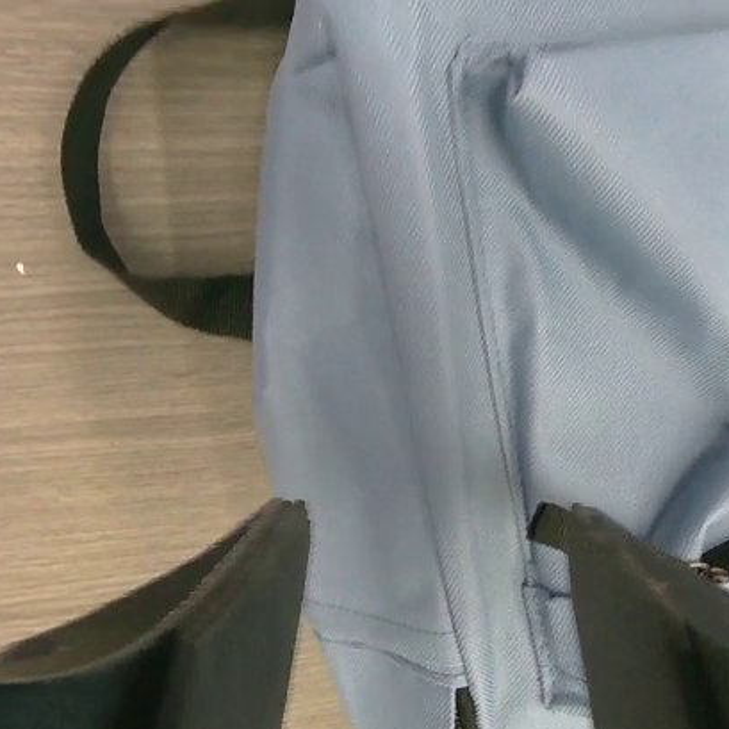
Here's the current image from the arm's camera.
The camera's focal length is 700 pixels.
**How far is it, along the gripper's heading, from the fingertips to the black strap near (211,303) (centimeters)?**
11.3 cm.

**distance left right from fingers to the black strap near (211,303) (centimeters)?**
Left 8.2 cm.

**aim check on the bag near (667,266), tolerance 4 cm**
No.

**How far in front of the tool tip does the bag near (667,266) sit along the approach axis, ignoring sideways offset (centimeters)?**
6.1 cm.

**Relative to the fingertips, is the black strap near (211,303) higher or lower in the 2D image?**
Higher.

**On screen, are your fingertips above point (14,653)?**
Yes.

